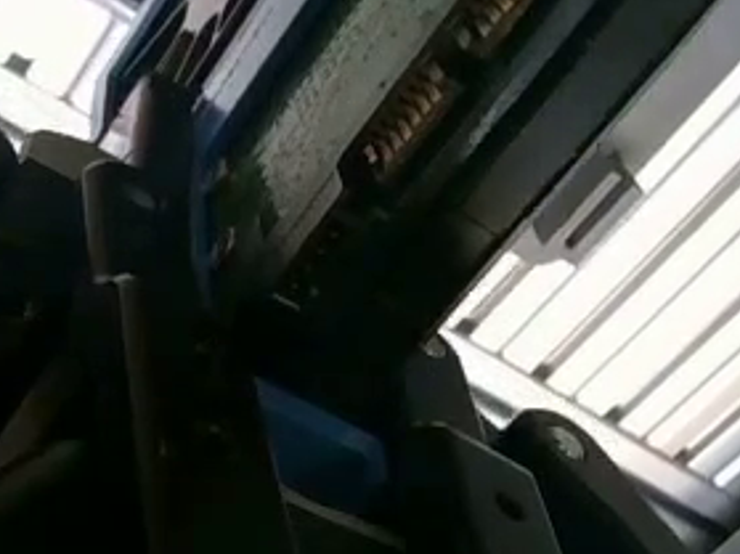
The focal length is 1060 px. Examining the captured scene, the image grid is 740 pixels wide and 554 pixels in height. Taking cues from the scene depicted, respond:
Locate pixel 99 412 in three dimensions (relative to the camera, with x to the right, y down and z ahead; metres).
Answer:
(-0.023, 0.012, 0.088)

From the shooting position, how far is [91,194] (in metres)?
0.112

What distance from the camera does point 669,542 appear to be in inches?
4.52

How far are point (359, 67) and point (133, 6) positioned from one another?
9.24 inches

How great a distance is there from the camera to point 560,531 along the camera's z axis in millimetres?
115

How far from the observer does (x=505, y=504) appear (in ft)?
0.333

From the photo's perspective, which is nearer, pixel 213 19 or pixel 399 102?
pixel 399 102

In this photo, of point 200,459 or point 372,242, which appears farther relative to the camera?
point 372,242

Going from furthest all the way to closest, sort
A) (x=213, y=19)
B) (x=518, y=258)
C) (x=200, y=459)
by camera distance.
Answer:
(x=518, y=258) → (x=213, y=19) → (x=200, y=459)

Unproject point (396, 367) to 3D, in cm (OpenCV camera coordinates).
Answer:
(0.3, 1.0, 12.2)

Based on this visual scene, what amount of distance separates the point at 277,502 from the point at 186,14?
114 mm

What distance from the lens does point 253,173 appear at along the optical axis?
12.9 centimetres

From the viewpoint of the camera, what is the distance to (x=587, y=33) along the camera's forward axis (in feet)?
0.346

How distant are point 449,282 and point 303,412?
0.070 ft

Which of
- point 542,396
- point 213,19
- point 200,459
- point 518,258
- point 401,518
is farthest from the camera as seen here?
point 542,396

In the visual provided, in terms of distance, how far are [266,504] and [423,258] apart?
0.041m

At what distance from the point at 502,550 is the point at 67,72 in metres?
0.300

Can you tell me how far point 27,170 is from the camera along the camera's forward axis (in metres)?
0.114

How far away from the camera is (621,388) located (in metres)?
0.447

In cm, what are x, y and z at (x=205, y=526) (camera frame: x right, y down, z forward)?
(-1.2, 1.8, 7.7)

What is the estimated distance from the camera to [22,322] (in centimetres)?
10.9

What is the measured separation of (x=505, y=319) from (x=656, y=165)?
81 millimetres

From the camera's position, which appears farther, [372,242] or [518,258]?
[518,258]
